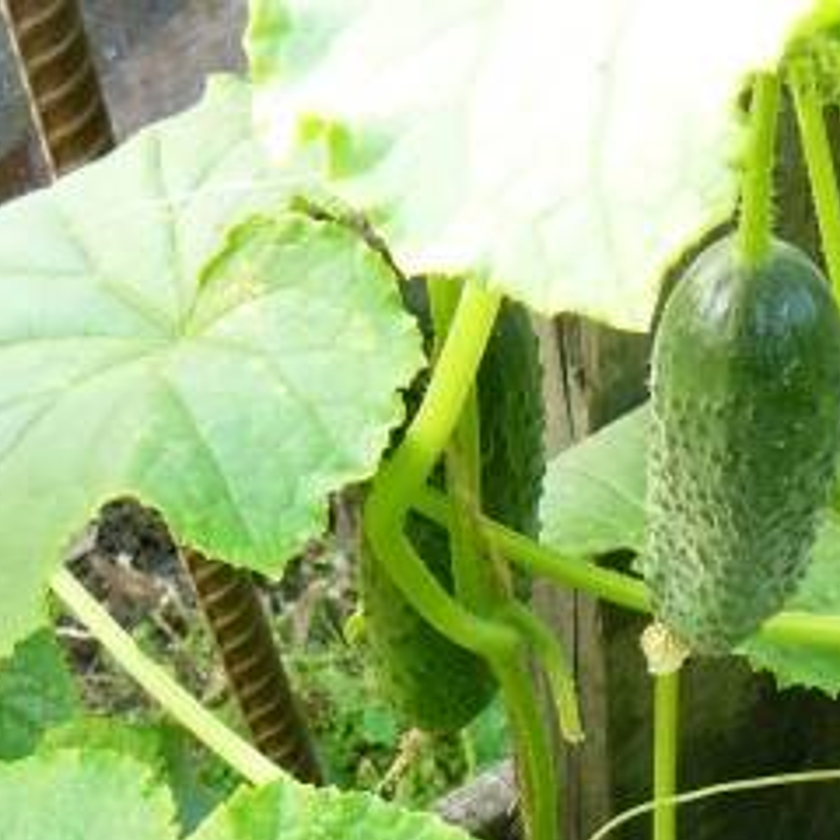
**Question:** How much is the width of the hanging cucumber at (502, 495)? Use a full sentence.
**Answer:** To grasp the hanging cucumber at (502, 495), the gripper must open about 3.7 cm.

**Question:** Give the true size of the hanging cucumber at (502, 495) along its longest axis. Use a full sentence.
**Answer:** At its longest, the hanging cucumber at (502, 495) measures roughly 9.5 cm.

